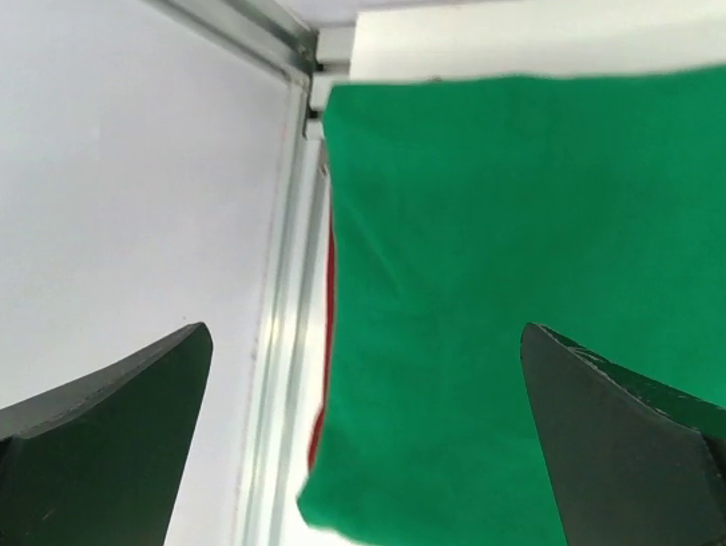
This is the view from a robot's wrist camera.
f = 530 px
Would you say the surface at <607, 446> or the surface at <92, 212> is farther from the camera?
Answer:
the surface at <92, 212>
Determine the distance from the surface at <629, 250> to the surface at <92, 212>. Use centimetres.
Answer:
about 23.1 centimeters
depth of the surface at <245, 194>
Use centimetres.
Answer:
about 32.3 centimeters
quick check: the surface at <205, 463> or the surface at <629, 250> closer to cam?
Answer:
the surface at <629, 250>
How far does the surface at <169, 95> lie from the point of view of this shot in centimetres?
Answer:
about 26.2 centimeters
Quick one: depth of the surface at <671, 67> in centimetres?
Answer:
about 21.8 centimeters
